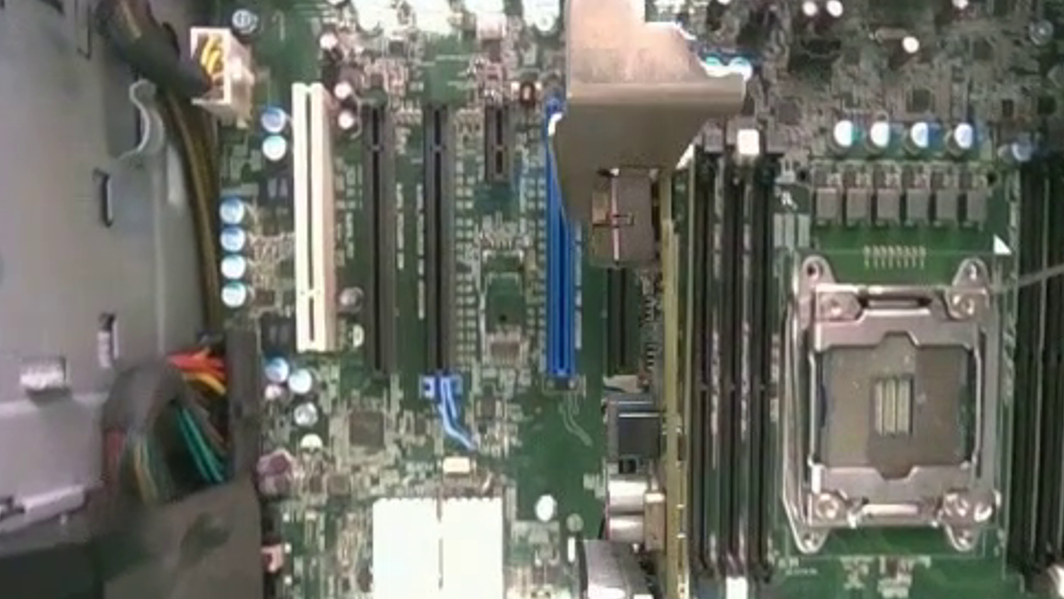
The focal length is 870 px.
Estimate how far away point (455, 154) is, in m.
0.29
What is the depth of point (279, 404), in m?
0.29
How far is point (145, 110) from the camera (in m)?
0.24
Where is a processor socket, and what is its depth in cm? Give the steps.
Pixel: (893, 371)
Edges: (890, 286), (890, 525)
Span in the image = 525 − 286 = 239 px
Actual span ≈ 8.3 cm
Distance from the camera = focal length × actual span / span in the image = 870 × 8.3 / 239 = 30.2 cm
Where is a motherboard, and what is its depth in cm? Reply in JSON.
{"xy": [907, 306], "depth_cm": 29.7}
